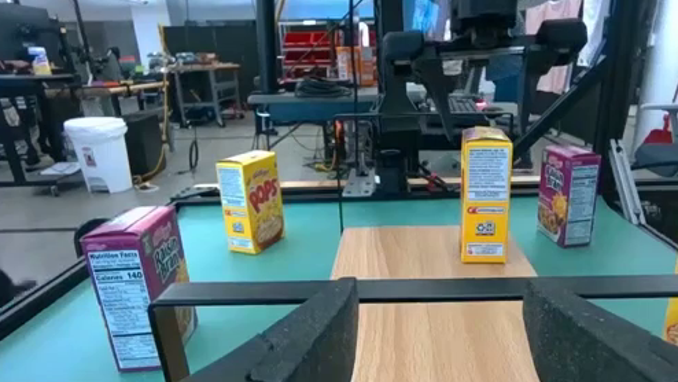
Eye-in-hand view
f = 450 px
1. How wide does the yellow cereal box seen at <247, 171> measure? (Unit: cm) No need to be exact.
about 8 cm
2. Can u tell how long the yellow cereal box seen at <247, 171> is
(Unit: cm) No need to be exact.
about 13 cm
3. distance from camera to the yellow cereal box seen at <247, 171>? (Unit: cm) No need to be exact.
about 56 cm
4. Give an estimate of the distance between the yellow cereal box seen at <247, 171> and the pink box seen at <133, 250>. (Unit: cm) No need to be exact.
about 24 cm
